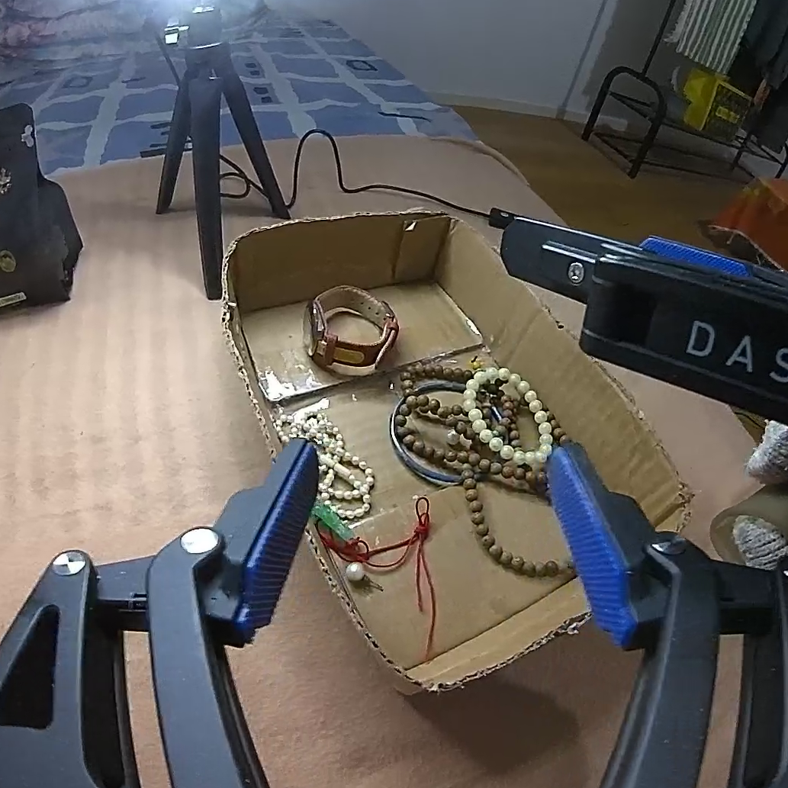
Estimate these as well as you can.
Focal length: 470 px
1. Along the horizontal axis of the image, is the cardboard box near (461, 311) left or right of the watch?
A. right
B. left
A.
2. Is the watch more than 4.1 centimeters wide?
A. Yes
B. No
A.
